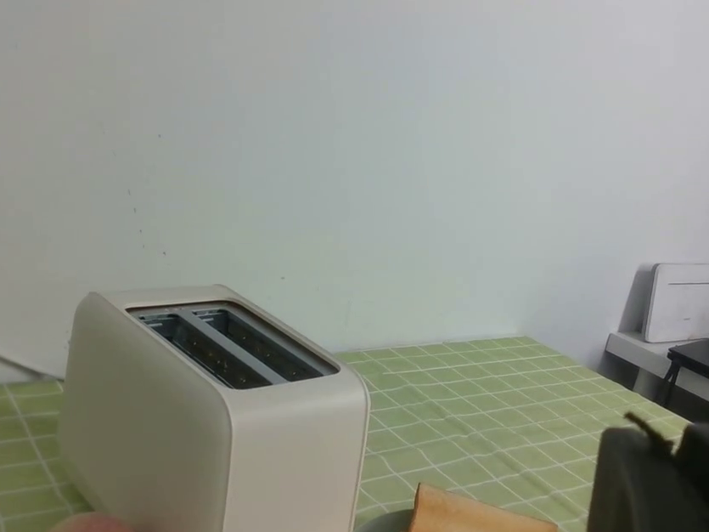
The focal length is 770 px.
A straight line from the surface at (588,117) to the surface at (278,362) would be 758 mm long.
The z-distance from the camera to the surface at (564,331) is 1274 mm.
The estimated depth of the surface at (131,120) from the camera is 753 mm.
